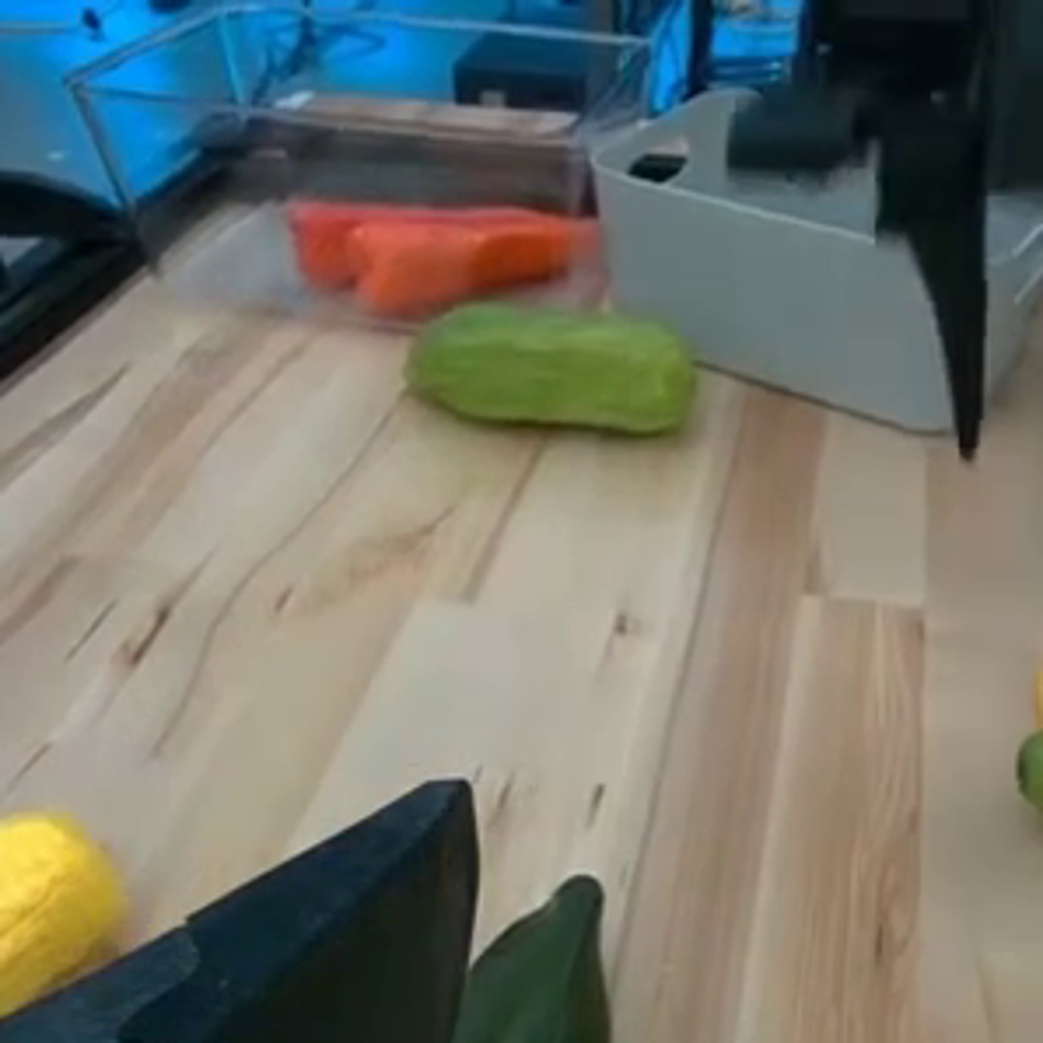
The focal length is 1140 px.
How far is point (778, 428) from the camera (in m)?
0.484
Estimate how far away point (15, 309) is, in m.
0.516
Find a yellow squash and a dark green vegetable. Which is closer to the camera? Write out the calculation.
Yellow squash: at (5, 915), depth: about 25.6 cm
Dark green vegetable: at (526, 365), depth: about 45.6 cm
Depths: 25.6 < 45.6
Answer: yellow squash
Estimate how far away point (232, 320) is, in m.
0.541
